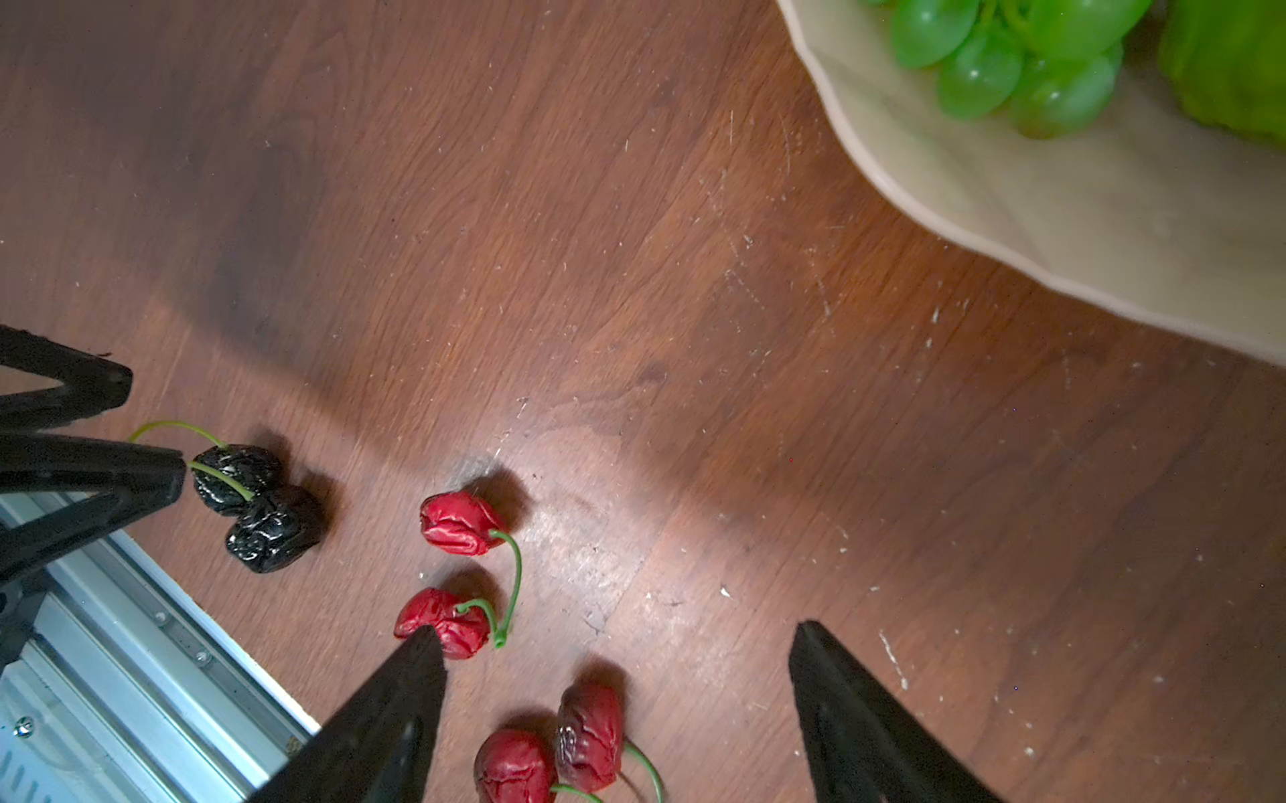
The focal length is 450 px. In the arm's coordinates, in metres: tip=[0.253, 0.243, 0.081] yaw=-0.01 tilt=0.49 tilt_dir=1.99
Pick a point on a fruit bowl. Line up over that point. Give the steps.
Fruit bowl: at (1136, 213)
Going straight down, the gripper lands at: (657, 530)
Gap right in the picture ≈ 0.122 m
Gap up in the picture ≈ 0.091 m
Picture right, in the arm's axes = (cos(yaw), sin(yaw)) = (cos(-0.01), sin(-0.01)) = (1.000, -0.010)
Picture up, in the arm's axes = (-sin(yaw), cos(yaw)) = (0.010, 1.000)
Move = gap right × picture right + gap up × picture up = 0.122 × (1.000, -0.010) + 0.091 × (0.010, 1.000) = (0.123, 0.090) m
New position = tip + move = (0.253, 0.243) + (0.123, 0.090) = (0.376, 0.333) m
Distance to move = √(0.123² + 0.090²) = 0.152 m
Lined up before the move (within 0.02 m)? 0.152 ≥ 0.02, so no
